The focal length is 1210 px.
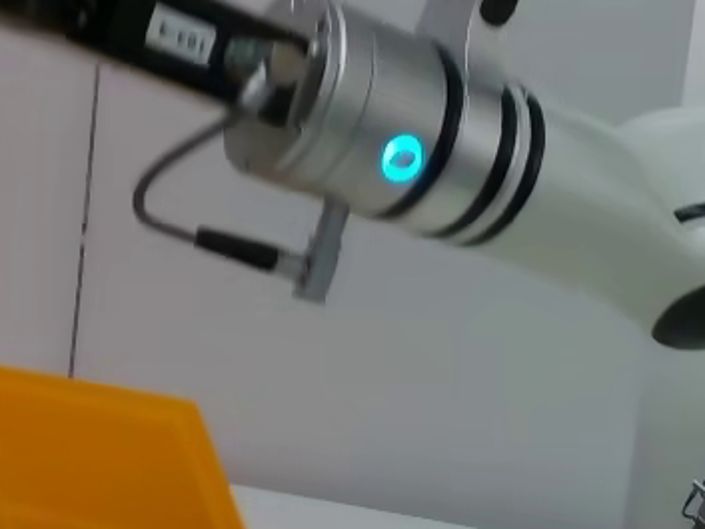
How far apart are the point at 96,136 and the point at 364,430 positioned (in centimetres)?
27.3

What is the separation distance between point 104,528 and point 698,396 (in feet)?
6.28

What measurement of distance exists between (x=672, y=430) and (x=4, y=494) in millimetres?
1934

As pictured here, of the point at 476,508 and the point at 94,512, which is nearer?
the point at 94,512

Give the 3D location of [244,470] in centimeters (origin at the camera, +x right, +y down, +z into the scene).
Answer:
(-7.4, 14.2, 84.3)

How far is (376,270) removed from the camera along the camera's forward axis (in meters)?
0.82

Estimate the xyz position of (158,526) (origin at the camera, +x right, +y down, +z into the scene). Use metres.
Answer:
(-0.081, 0.111, 0.519)

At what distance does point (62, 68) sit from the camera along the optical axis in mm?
840

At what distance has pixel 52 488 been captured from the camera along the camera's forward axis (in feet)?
1.76

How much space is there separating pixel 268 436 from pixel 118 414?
32.1cm

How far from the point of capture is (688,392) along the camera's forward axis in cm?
228.4

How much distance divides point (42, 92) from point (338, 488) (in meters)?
0.33

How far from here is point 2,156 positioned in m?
0.86

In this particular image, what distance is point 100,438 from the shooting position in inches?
20.79

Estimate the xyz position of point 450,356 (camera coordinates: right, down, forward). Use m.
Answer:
(0.065, 0.062, 0.809)

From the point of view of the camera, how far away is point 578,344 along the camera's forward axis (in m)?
0.79

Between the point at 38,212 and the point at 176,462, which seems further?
the point at 38,212

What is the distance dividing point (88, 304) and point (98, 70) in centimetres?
16.1

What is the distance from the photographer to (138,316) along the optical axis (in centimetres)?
85.8

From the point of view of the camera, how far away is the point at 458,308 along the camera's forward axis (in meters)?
0.81

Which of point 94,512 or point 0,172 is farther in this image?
point 0,172
